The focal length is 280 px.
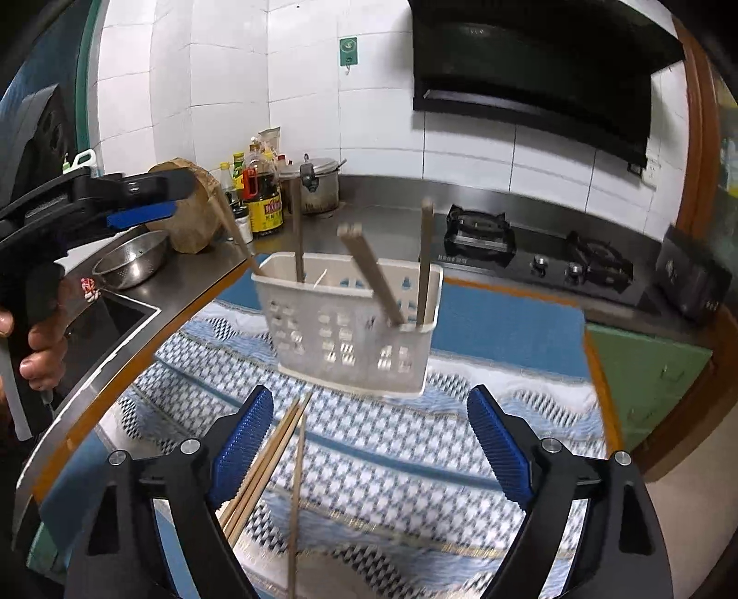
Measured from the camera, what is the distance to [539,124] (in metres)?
0.658

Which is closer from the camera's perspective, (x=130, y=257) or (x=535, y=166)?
(x=130, y=257)

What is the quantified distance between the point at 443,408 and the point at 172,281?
27.78 inches

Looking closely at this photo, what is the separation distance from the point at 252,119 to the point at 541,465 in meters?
1.261

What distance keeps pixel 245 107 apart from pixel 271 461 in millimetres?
1163

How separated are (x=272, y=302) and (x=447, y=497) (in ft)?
0.890

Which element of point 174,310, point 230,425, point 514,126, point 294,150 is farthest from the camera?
point 294,150

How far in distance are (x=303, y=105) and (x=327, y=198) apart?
0.449 m

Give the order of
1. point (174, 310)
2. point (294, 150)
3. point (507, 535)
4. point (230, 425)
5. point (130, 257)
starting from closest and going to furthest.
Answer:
1. point (230, 425)
2. point (507, 535)
3. point (174, 310)
4. point (130, 257)
5. point (294, 150)

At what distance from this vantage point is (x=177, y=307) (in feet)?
1.728

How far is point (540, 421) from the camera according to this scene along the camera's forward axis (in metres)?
0.278

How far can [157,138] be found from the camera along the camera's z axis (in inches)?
26.58

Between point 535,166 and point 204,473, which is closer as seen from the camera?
point 204,473

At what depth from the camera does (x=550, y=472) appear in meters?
0.058

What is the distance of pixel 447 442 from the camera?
0.273 m

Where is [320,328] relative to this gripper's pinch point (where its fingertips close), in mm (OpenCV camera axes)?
(-49, -21, 161)

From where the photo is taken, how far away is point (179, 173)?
123mm

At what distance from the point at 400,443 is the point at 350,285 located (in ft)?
0.603

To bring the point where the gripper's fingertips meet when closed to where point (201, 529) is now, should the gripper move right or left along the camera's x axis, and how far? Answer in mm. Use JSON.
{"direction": "left", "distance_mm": 39}

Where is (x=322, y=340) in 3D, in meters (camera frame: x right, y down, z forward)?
(-0.048, 0.028, 0.300)

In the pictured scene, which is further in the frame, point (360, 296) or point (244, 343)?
point (244, 343)

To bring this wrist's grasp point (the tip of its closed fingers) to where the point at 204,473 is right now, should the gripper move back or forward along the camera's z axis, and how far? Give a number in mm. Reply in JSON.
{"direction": "back", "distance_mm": 68}

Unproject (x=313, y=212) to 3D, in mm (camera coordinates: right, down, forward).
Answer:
(-191, -360, 951)

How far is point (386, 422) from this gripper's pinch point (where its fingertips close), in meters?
0.192

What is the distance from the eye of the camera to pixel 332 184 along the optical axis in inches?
36.70

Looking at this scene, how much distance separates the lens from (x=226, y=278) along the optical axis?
1.987 feet

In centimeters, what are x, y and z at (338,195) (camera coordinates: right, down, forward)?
(-11.7, -47.9, 108.0)
